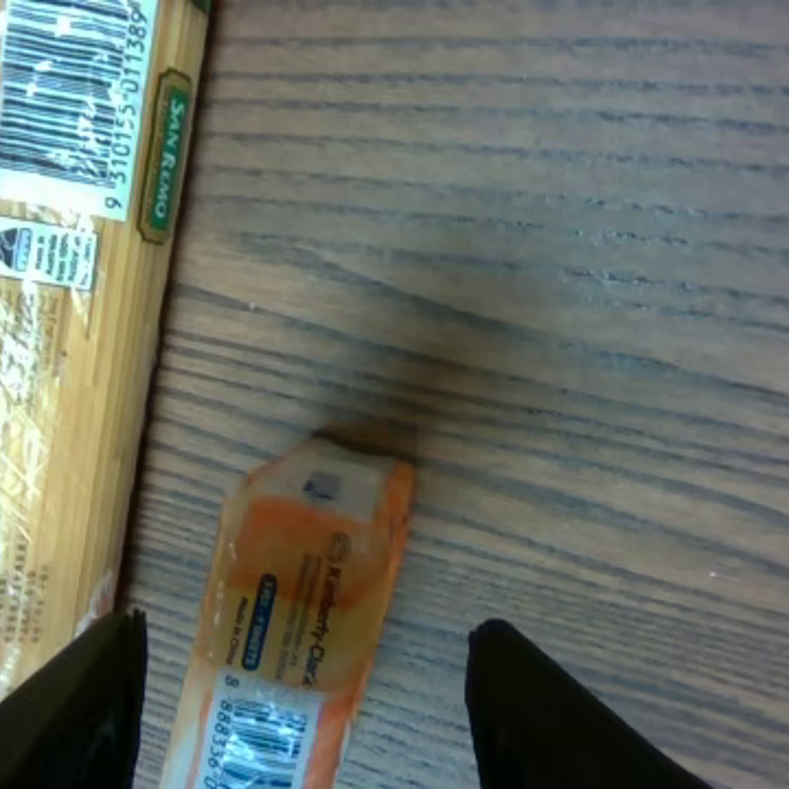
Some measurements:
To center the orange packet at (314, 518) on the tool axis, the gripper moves 1 mm to the right and 12 mm up.
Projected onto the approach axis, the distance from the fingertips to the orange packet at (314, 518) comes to 13 mm.
